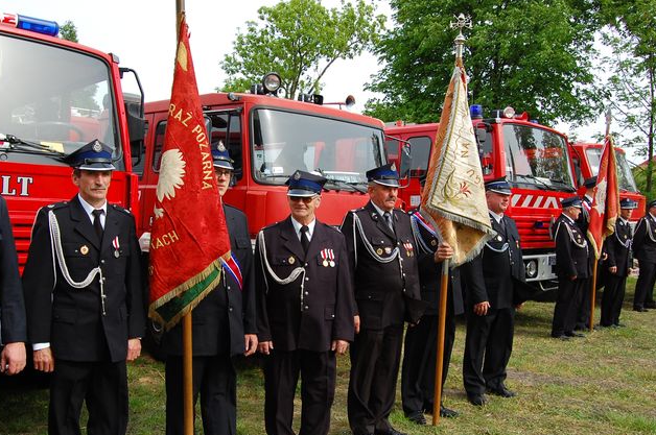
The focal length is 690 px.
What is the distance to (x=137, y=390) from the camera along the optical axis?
5.88 metres

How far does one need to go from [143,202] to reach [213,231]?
3.63m

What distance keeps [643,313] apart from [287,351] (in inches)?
370

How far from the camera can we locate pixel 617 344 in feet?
29.8

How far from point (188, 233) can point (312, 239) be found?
934 millimetres

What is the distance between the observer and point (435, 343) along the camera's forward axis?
5.74 metres

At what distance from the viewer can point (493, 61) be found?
61.6 ft

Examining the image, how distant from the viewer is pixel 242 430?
16.5 feet

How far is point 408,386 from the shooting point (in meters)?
5.64

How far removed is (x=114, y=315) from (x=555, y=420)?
3820mm

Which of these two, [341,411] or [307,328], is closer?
[307,328]

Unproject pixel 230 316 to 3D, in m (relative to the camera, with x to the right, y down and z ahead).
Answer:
(-0.58, 0.59, 4.08)

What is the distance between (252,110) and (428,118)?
12.8 metres

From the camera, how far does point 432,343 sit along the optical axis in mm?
5718

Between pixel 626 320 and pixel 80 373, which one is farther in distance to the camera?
pixel 626 320

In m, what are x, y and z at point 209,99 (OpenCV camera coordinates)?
(-1.19, -1.18, 6.88)

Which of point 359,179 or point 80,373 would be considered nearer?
point 80,373

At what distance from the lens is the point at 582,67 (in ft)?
61.2

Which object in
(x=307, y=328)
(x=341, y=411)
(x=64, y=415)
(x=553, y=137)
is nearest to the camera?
(x=64, y=415)

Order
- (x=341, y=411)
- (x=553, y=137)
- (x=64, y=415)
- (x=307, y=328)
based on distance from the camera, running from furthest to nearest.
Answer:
1. (x=553, y=137)
2. (x=341, y=411)
3. (x=307, y=328)
4. (x=64, y=415)

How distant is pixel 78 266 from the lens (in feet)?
11.8

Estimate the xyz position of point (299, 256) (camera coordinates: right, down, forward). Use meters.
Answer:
(-0.19, 0.25, 4.46)

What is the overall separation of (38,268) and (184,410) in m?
1.14
